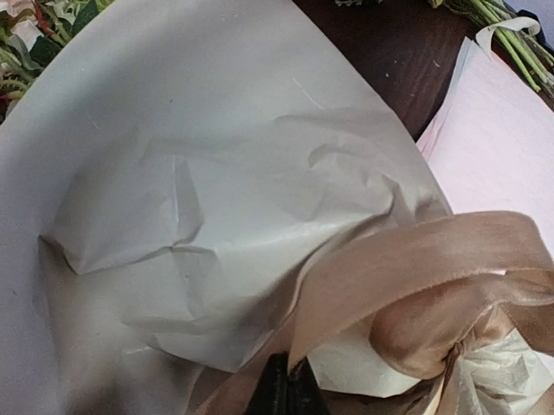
The range from the camera to the paper at pixel (216, 173) is 9.4 cm.
The front-to-back separation from point (439, 325) back to point (112, 69) is 2.6 cm.
In this image, the depth of point (267, 87) is roughly 13.1 cm.
